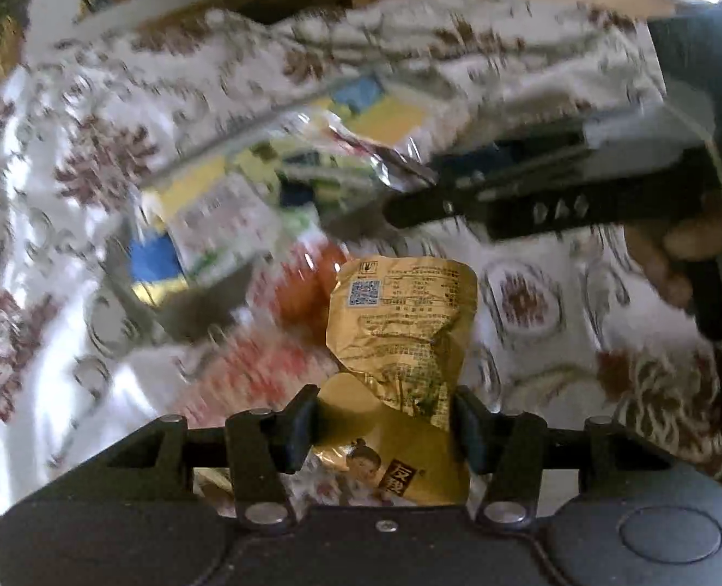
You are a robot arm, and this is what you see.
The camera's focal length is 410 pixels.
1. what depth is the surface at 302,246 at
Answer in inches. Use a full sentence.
The z-distance from the camera to the surface at 302,246 is 10.7 inches.
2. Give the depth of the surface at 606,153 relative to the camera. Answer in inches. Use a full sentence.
The distance from the camera to the surface at 606,153 is 5.3 inches.
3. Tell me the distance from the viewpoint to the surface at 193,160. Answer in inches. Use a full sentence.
The distance from the camera to the surface at 193,160 is 18.0 inches.
